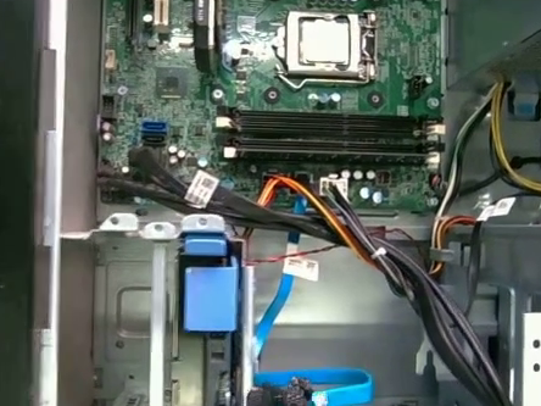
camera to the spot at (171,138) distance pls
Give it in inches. 13.2 inches.
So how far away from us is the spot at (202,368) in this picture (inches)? 7.8 inches.
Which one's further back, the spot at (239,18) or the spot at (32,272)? The spot at (239,18).
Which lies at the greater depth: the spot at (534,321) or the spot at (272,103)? The spot at (272,103).
